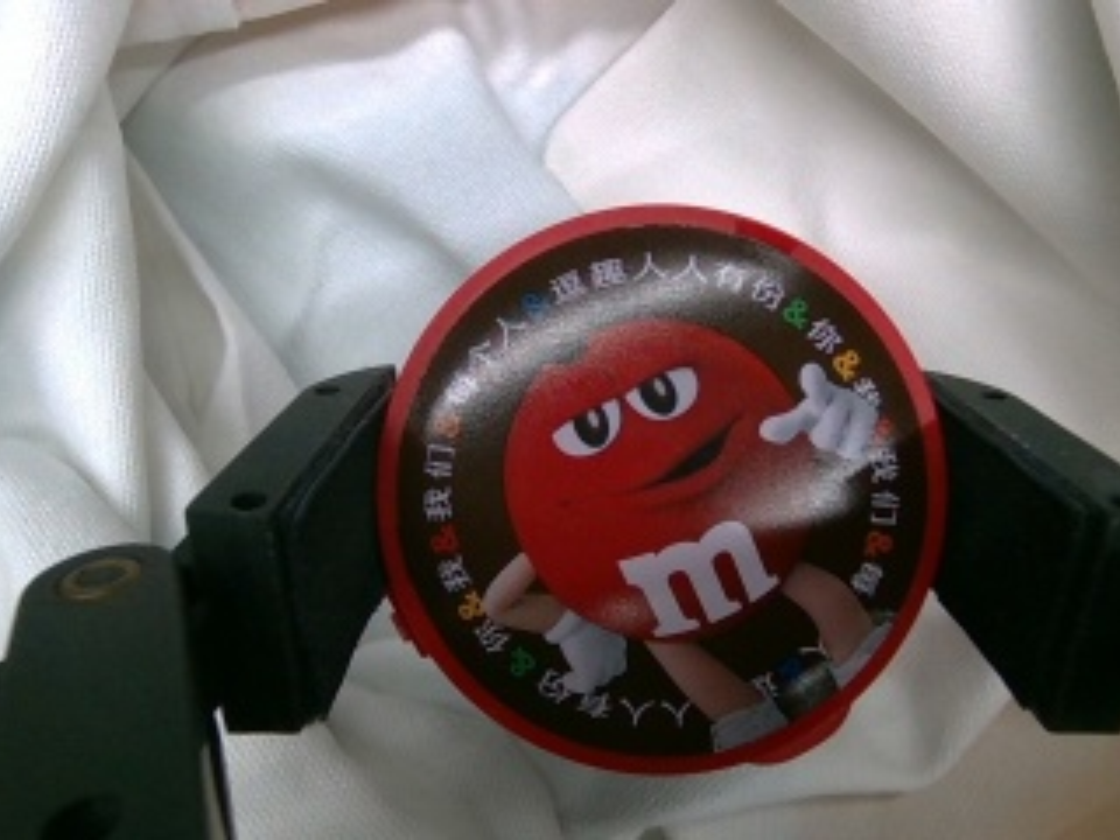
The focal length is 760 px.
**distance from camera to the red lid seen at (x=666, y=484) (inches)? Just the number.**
3.2

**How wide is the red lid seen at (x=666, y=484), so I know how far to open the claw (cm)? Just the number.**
6.1

